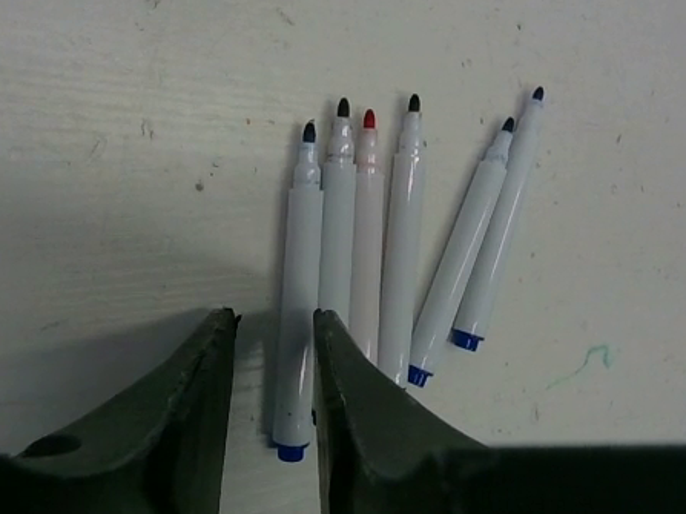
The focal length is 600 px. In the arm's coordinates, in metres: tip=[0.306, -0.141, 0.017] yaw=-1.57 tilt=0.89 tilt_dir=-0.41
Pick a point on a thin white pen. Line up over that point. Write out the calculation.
Thin white pen: at (303, 227)
Going straight down, the gripper lands at: (265, 312)
Gap right in the image ~ 0.010 m
Gap up in the image ~ 0.022 m
Image right, in the arm's axes = (cos(yaw), sin(yaw)) = (cos(-1.57), sin(-1.57)) = (0.001, -1.000)
Image up, in the arm's axes = (-sin(yaw), cos(yaw)) = (1.000, 0.001)
Move = gap right * image right + gap up * image up = 0.010 * (0.001, -1.000) + 0.022 * (1.000, 0.001) = (0.022, -0.010) m
Goal = tip + move = (0.306, -0.141) + (0.022, -0.010) = (0.328, -0.151) m
Length of the move = sqrt(0.022**2 + (-0.010)**2) = 0.024 m
Lined up before the move (within 0.02 m)? 0.024 >= 0.02, so no
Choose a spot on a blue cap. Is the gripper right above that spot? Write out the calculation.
Blue cap: at (464, 339)
Going straight down, the gripper lands at: (265, 312)
Gap right in the image ~ 0.065 m
Gap up in the image ~ -0.013 m
Image right, in the arm's axes = (cos(yaw), sin(yaw)) = (cos(-1.57), sin(-1.57)) = (0.001, -1.000)
Image up, in the arm's axes = (-sin(yaw), cos(yaw)) = (1.000, 0.001)
Move = gap right * image right + gap up * image up = 0.065 * (0.001, -1.000) + (-0.013) * (1.000, 0.001) = (-0.013, -0.065) m
Goal = tip + move = (0.306, -0.141) + (-0.013, -0.065) = (0.293, -0.206) m
Length of the move = sqrt((-0.013)**2 + (-0.065)**2) = 0.066 m
Lined up (within 0.02 m)? 0.066 >= 0.02, so no
